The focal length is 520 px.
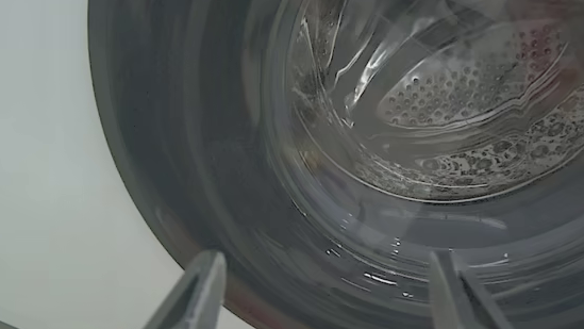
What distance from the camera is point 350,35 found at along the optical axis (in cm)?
34.4

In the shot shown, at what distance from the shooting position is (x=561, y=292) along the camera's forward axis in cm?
39.5

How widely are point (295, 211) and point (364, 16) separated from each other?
0.14m

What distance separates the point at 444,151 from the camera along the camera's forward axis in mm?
386

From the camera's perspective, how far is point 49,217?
1.310 ft

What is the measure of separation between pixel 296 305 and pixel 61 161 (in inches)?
7.82

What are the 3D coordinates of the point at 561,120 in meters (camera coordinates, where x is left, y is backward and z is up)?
(-0.188, -0.362, 0.031)

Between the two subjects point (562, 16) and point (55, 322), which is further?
point (55, 322)

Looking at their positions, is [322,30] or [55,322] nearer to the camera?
[322,30]

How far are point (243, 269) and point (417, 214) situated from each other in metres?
0.14

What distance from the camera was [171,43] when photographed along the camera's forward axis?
312mm

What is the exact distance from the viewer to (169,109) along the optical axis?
1.084 ft

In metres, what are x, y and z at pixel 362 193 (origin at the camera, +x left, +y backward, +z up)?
(-0.054, -0.397, -0.022)

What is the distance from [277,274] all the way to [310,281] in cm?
2.7

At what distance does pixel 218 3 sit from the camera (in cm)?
30.4

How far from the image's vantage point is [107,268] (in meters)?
0.42

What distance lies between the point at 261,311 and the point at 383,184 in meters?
0.14

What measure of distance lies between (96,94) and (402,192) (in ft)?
0.73

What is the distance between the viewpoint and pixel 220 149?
1.151 feet

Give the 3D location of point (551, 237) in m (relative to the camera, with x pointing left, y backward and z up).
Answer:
(-0.206, -0.399, -0.057)
